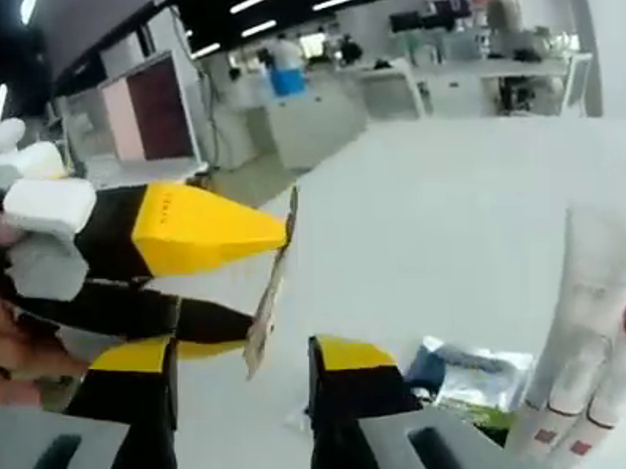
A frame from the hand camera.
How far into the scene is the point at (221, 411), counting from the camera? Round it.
29 cm, roughly.
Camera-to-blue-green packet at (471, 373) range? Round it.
I'd say 27 cm.
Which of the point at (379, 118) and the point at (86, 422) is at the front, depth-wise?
It looks like the point at (86, 422) is nearer.
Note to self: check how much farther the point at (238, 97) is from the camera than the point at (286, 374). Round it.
Approximately 303 cm.
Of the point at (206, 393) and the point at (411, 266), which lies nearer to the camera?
Should be the point at (206, 393).
